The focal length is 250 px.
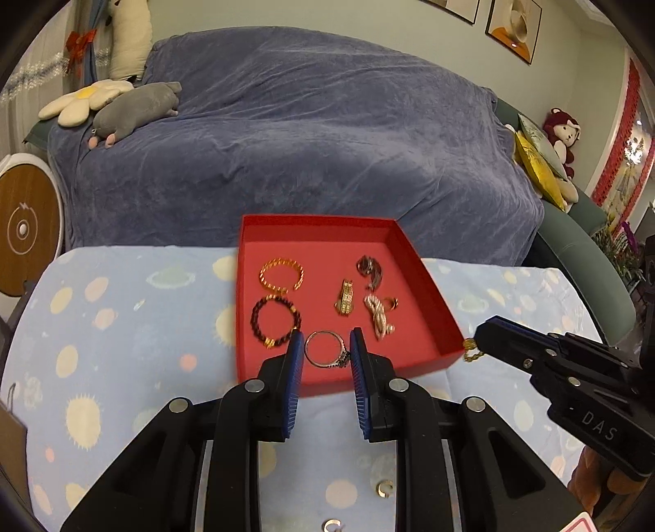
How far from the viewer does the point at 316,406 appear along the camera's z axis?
0.226 metres

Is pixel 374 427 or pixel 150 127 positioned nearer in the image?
pixel 374 427

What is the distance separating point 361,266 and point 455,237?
2.295 ft

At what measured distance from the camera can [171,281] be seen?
29.1 centimetres

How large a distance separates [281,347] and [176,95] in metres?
1.235

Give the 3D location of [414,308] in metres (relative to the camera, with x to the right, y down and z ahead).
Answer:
(0.120, 0.047, 0.337)

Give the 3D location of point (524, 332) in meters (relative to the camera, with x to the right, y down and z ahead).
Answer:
(0.111, 0.032, 0.110)

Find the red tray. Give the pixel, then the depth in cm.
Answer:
(417, 273), 34.4 cm

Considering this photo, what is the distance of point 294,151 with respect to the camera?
699mm

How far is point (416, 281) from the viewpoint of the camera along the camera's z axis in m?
0.346

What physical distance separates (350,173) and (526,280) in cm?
58.0

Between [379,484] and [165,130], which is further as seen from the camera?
[165,130]

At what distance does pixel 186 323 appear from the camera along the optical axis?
0.842 feet

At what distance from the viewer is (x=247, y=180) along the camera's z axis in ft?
2.311

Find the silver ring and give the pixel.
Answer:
(325, 348)

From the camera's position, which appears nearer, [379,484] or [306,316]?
[379,484]

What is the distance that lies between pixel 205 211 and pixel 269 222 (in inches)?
20.47

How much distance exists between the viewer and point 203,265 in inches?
12.68

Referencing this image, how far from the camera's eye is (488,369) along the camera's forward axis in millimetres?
282
